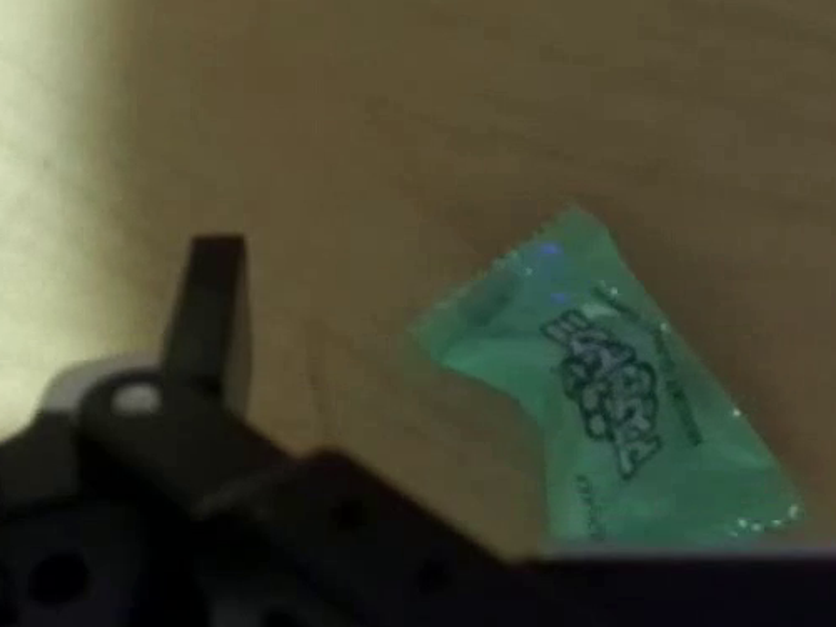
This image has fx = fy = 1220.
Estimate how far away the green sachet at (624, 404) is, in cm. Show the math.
Physical span ≈ 2.9 cm
Opposite edges: (541, 465), (695, 353)
Span in pixels = √((695 - 541)² + (465 - 353)²) = 190 px
Distance = focal length · physical span / span in pixels = 1220 · 2.9 / 190 = 18.6 cm
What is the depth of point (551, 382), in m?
0.183
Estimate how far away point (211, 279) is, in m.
0.141
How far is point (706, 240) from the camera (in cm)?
19.9
